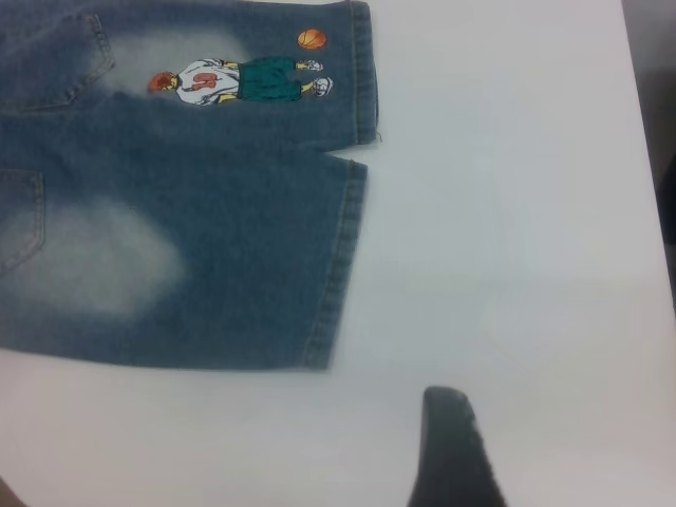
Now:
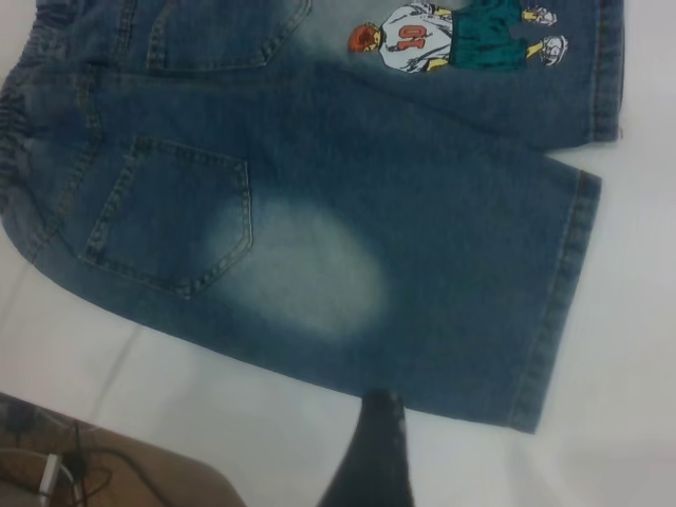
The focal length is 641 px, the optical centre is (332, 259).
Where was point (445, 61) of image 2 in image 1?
[234, 96]
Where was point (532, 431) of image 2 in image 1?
[326, 365]
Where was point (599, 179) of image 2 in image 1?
[365, 165]
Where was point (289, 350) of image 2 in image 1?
[79, 332]
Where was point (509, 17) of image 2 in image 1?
[286, 67]
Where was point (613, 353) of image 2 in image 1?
[390, 294]
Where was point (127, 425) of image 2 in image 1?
out of view
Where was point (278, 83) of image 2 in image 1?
[79, 113]
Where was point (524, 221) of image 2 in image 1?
[307, 202]
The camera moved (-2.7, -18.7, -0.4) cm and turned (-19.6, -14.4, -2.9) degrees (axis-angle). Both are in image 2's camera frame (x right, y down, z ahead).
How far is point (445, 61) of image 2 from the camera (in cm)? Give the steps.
Match in image 1: (234, 96)
Lens distortion: small
Without the rotation = (234, 96) rotated by (19.6, 14.4, 2.9) degrees = (411, -172)
Parallax in y = -172 − 61 = -233 px
Pixels from centre = -172 − 259 = -431 px
Depth = (focal length × move down − pixels from centre × move ahead) / parallax = (641 × (-18.7) − (-431) × (-0.4)) / (-233) = (-11986.7 − 172.4) / (-233) = -12159.1 / (-233) = 52.2 cm
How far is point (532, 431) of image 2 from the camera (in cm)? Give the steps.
Match in image 1: (326, 365)
Lens distortion: small
Without the rotation = (326, 365) rotated by (19.6, 14.4, 2.9) degrees = (492, 146)
Parallax in y = 146 − 431 = -285 px
Pixels from centre = 146 − 259 = -113 px
Depth = (focal length × move down − pixels from centre × move ahead) / parallax = (641 × (-18.7) − (-113) × (-0.4)) / (-285) = (-11986.7 − 45.2) / (-285) = -12031.9 / (-285) = 42.2 cm
